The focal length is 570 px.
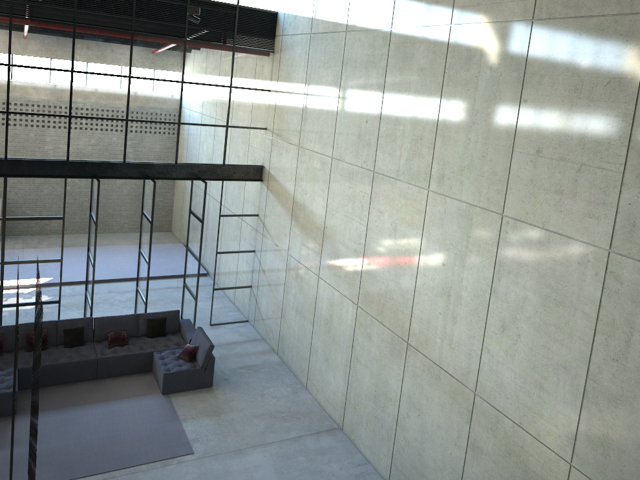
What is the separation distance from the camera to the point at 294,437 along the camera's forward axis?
10.0m

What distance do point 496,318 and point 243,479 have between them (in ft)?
15.0

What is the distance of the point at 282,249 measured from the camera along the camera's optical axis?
485 inches

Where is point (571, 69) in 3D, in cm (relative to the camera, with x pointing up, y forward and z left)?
(179, 580, -265)

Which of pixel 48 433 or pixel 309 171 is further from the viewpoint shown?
pixel 309 171

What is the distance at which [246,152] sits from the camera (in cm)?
1288

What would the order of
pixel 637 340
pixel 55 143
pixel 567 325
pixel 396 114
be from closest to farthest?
pixel 637 340
pixel 567 325
pixel 396 114
pixel 55 143

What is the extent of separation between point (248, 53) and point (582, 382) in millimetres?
9342

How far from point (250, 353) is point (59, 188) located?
5.23m

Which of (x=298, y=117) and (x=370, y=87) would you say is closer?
(x=370, y=87)

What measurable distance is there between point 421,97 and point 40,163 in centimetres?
755

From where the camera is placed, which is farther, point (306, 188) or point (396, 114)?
point (306, 188)

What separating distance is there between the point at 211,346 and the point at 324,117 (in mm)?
4779

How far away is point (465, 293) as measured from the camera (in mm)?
7444

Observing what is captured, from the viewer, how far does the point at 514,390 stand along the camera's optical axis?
22.4ft

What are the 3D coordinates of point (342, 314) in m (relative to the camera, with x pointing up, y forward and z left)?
(-1.28, 10.19, -0.40)

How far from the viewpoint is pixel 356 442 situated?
995cm

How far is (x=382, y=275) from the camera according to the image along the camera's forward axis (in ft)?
29.7

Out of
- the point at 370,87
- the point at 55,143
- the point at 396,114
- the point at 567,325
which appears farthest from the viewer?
the point at 55,143

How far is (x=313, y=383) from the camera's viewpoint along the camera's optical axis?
11239 mm

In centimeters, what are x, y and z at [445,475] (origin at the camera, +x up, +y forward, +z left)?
(-308, 801, -165)

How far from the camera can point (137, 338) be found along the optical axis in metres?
11.8

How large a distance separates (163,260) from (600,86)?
1434 cm
